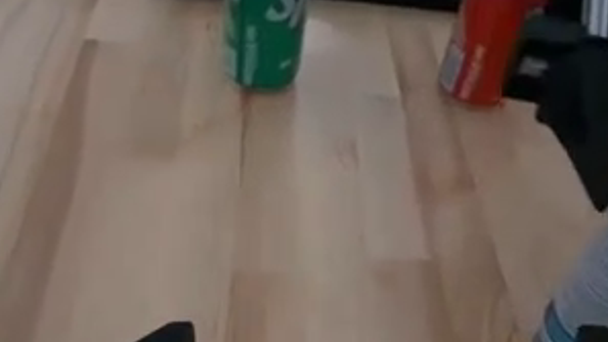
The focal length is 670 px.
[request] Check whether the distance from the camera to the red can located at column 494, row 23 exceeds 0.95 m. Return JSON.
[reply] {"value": false}
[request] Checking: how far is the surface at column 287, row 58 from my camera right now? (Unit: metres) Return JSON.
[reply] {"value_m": 0.562}
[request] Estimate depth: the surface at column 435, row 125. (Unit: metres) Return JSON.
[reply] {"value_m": 0.577}
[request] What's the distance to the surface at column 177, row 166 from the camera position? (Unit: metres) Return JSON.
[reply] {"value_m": 0.500}
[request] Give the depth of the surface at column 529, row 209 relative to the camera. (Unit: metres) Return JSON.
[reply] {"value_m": 0.511}
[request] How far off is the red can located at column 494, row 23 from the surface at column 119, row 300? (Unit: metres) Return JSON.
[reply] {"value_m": 0.362}
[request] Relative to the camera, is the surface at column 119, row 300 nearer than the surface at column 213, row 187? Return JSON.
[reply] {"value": true}
